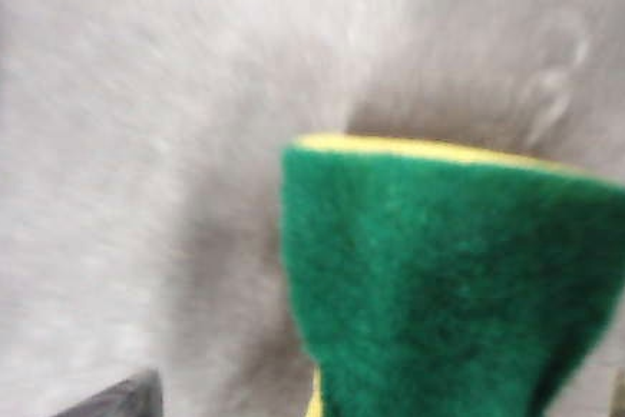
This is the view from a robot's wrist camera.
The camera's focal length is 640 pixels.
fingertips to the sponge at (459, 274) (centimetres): 3.5
